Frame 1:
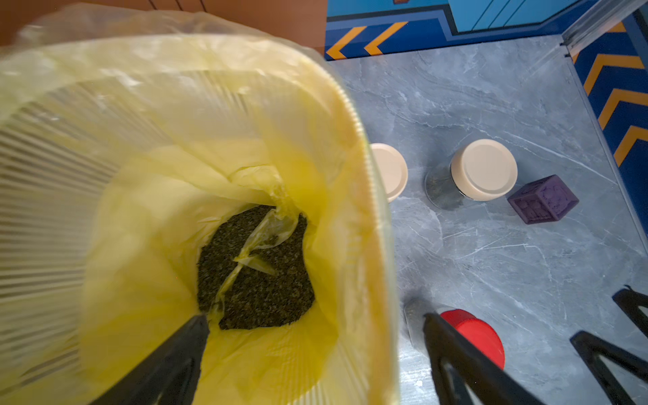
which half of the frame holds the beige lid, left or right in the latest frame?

Right.

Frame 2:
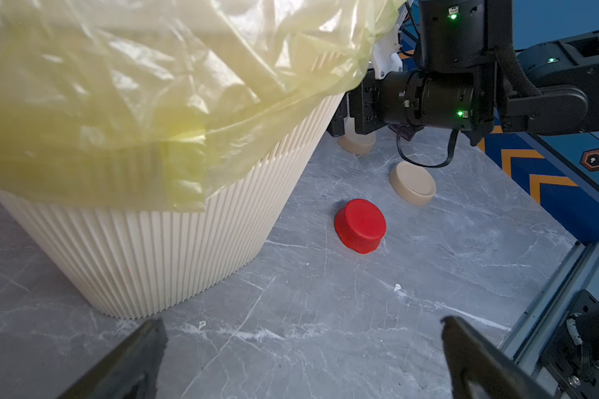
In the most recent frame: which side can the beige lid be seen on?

Right.

